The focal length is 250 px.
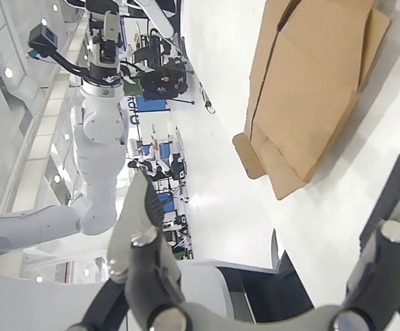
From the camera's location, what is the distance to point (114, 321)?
0.279 ft

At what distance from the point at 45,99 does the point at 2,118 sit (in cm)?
107.5

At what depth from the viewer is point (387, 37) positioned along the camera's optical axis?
116 mm

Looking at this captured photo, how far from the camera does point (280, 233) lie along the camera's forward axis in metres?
0.268

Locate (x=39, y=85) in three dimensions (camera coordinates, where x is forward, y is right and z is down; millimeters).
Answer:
(6686, -3804, -1914)

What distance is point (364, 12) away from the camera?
0.108 meters

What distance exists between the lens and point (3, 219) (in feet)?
2.010

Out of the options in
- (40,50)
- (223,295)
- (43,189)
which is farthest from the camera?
(43,189)

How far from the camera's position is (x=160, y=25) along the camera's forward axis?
2339 millimetres

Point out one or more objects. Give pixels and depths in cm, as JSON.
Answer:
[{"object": "carton", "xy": [317, 75], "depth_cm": 14.3}]

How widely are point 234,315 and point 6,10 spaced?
7187 mm

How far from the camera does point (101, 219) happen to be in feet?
2.381

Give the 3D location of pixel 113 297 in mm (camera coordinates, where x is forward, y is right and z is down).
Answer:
(87, -27, 43)

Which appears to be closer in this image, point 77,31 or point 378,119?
point 378,119

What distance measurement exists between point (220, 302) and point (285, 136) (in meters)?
0.451

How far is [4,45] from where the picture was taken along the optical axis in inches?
220.63

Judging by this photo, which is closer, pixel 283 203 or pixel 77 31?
pixel 283 203

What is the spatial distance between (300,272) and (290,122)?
157mm
